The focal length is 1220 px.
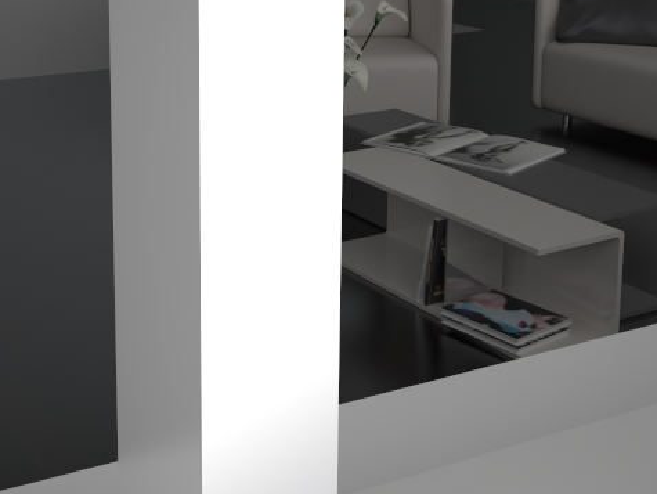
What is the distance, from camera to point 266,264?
0.61m

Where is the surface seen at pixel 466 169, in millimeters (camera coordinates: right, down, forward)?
(418, -239, 3778)

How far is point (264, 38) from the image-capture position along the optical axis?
0.57 meters

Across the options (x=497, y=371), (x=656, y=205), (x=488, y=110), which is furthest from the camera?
(x=488, y=110)

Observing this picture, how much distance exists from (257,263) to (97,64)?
20.3 ft

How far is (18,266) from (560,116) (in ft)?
9.58

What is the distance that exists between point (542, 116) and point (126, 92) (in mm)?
5255

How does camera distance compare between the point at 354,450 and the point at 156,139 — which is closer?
the point at 156,139

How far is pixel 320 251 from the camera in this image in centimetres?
63

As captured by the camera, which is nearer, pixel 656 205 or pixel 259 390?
pixel 259 390

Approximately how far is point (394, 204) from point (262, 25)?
3.48m

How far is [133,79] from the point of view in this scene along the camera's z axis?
24.7 inches

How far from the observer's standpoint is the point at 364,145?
419 centimetres

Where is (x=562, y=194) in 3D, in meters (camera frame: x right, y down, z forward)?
(0.66, -0.15, 3.55)

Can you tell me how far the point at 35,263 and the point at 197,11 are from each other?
11.0 feet

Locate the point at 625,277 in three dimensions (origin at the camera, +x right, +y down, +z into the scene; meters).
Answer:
(0.89, 0.08, 3.85)

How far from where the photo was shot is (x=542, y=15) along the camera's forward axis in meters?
5.50

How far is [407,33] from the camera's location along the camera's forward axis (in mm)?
5641

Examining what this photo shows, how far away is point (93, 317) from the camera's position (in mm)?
3424

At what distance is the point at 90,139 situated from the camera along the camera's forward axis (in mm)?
5212

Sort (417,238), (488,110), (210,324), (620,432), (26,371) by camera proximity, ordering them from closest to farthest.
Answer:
(210,324) → (620,432) → (26,371) → (417,238) → (488,110)

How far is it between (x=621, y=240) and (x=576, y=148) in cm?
201

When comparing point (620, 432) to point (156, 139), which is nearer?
point (156, 139)
